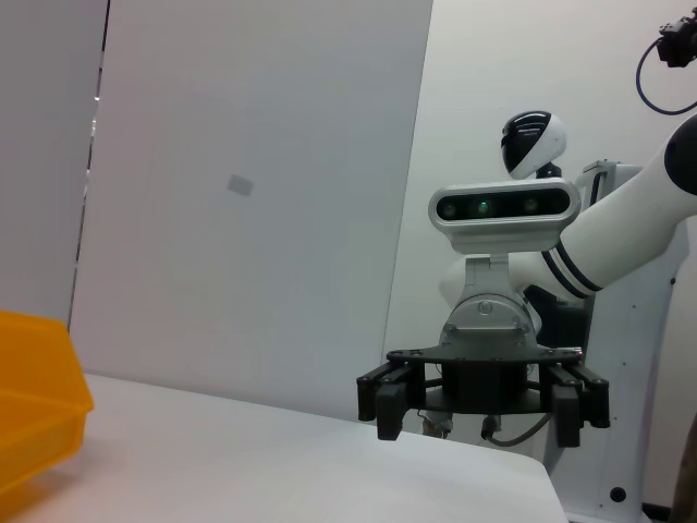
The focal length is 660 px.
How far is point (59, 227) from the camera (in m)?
0.818
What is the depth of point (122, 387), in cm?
80.3
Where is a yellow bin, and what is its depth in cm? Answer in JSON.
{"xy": [47, 403], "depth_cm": 51.1}
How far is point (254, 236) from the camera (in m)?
0.827
